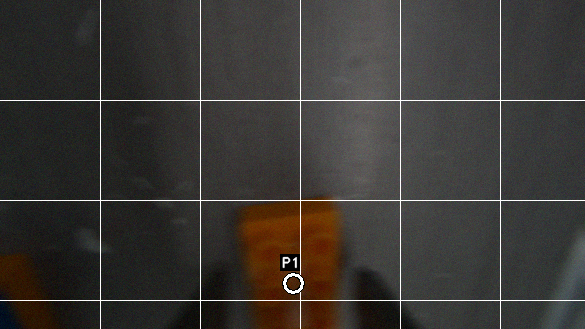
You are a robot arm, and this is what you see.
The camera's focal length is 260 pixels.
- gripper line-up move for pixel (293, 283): right 0.2 cm / up 0.6 cm
